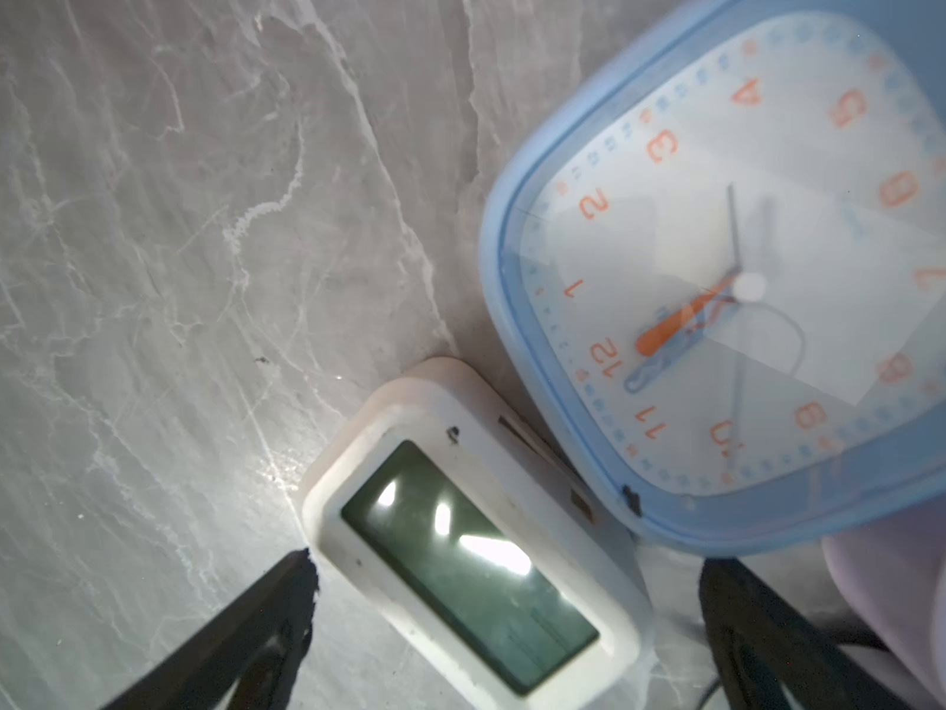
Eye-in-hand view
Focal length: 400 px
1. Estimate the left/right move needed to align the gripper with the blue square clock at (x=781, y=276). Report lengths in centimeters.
right by 5.2 cm
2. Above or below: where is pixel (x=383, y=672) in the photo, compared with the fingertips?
below
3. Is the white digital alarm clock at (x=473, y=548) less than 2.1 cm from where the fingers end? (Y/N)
Y
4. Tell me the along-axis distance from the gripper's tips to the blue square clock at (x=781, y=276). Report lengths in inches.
0.5 in
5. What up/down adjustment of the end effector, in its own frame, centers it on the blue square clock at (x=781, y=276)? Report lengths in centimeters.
up by 6.5 cm
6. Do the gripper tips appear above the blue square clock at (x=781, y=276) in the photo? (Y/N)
N
